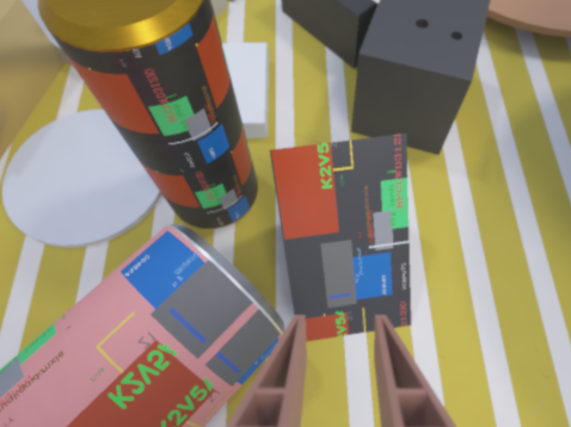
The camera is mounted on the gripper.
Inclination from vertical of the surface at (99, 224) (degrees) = 90
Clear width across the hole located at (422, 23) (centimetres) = 0.7
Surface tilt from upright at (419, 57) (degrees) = 90
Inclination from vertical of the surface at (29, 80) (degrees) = 0
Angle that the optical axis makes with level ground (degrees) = 62
